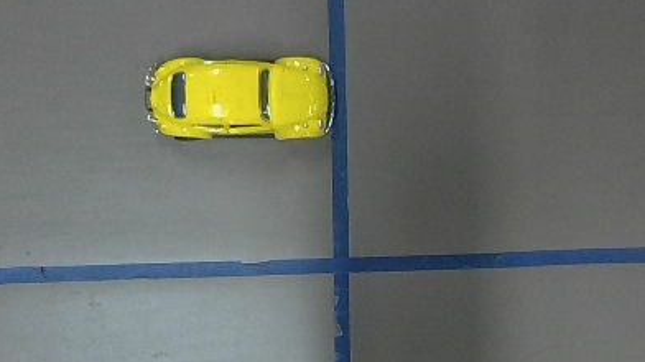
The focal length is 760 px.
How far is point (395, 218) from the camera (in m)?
0.491
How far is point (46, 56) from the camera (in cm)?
46.9
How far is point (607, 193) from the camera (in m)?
0.491
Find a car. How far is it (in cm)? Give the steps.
Pixel: (198, 99)
Opposite edges: (145, 97), (334, 97)
Apparent size = 334 - 145 = 189 px
Actual size: about 11.6 cm
Distance = focal length * actual size / apparent size = 760 * 11.6 / 189 = 46.6 cm
